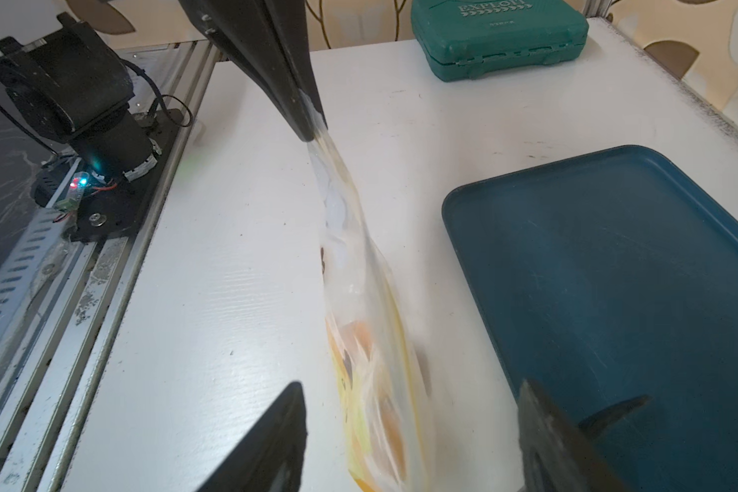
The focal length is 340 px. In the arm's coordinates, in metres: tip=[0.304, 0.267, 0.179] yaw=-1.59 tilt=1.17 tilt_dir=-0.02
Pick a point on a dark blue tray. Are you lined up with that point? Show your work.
Dark blue tray: at (633, 296)
Where the gripper would land if it went straight down: (409, 468)
Error right in the image ≈ 0.190 m
Error up in the image ≈ 0.111 m
Image right, in the arm's axes = (cos(yaw), sin(yaw)) = (cos(-1.59), sin(-1.59)) = (-0.019, -1.000)
Image up, in the arm's axes = (-sin(yaw), cos(yaw)) = (1.000, -0.019)
Move = error right × image right + error up × image up = 0.190 × (-0.019, -1.000) + 0.111 × (1.000, -0.019) = (0.107, -0.192) m
Goal = tip + move = (0.304, 0.267) + (0.107, -0.192) = (0.411, 0.075) m
Length of the move = √(0.107² + (-0.192)²) = 0.220 m
Lined up (within 0.02 m)? 0.220 ≥ 0.02, so no
